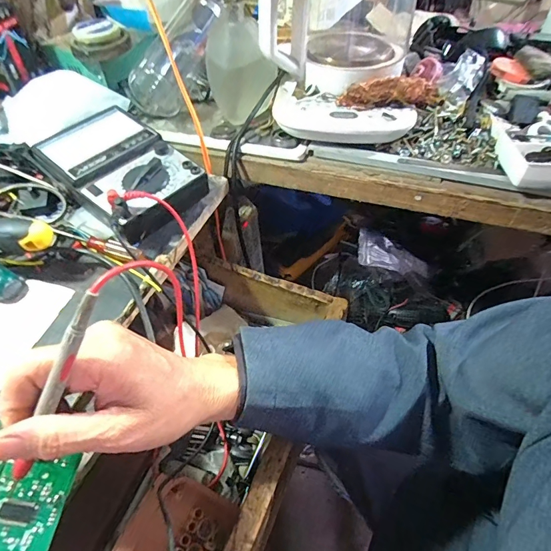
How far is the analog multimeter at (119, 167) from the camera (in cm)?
42.0
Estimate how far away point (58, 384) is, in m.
0.209
